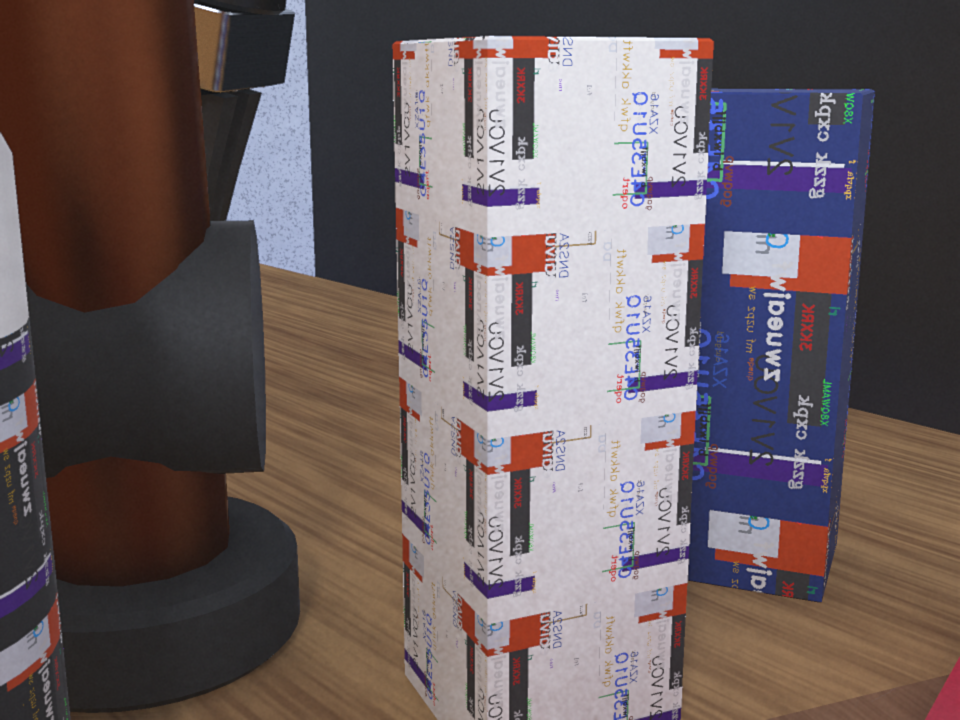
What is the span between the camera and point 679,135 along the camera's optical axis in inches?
12.01

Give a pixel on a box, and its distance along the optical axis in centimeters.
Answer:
(548, 368), 30.5 centimeters

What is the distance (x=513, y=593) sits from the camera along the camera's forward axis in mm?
318

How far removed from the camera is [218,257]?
0.37 meters

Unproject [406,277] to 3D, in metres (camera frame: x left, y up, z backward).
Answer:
(0.023, 0.025, -0.349)

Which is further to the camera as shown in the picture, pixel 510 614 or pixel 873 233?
pixel 873 233

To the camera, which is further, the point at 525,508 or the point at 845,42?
the point at 845,42

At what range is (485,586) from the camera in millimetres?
315

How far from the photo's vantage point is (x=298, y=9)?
9.843 ft

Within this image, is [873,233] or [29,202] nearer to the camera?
[29,202]

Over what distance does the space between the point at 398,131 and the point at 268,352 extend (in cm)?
51.5

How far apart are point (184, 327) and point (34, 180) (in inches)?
2.43

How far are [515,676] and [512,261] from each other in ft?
0.39

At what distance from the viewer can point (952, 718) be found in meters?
0.23

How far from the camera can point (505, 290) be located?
11.61 inches

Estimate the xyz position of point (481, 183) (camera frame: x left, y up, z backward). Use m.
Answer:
(0.000, 0.045, -0.289)

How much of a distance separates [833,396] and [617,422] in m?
0.14

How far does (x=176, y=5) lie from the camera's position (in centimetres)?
34.1
